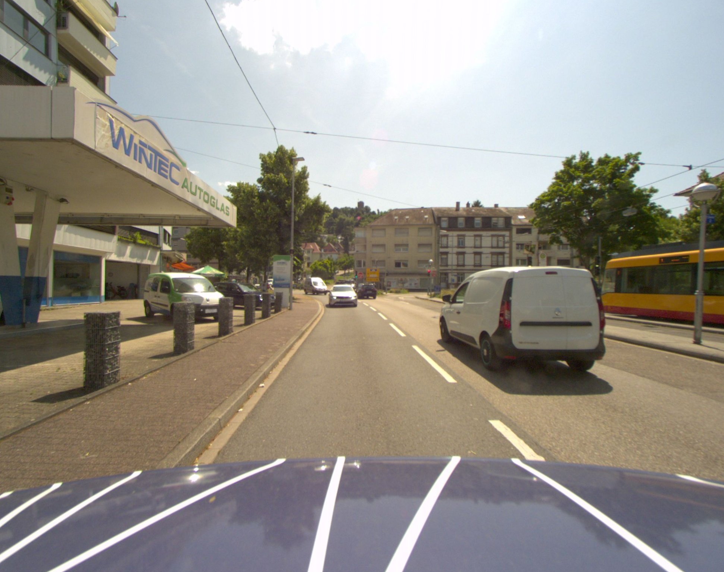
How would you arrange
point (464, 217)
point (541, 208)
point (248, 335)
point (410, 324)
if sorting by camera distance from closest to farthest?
1. point (248, 335)
2. point (410, 324)
3. point (541, 208)
4. point (464, 217)

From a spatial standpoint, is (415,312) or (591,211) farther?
(591,211)

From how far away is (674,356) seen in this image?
7.85 metres

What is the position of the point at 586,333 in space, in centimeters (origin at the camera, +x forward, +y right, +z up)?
(487, 306, -65)

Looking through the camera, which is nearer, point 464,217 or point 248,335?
point 248,335

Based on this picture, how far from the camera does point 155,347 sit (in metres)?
7.83

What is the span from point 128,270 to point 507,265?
5758 centimetres

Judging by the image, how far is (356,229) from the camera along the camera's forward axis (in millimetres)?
65540

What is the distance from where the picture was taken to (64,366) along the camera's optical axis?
577cm

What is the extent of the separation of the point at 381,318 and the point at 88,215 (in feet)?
39.9

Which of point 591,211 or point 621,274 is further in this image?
point 591,211

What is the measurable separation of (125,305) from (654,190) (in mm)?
35416

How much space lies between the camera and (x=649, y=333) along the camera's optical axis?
1226 centimetres

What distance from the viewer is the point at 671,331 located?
1282cm

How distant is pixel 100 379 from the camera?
13.8 ft

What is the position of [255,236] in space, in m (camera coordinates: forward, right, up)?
(28.58, -9.17, 4.25)

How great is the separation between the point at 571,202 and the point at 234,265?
37.6m

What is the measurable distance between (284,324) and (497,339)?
910 centimetres

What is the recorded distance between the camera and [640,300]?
1612cm

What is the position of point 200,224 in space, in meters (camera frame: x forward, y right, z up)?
(12.66, -6.24, 2.35)

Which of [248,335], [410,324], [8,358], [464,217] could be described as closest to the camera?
[8,358]

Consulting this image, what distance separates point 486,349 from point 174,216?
11.4 metres

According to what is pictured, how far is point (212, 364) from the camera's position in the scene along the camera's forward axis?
21.0ft
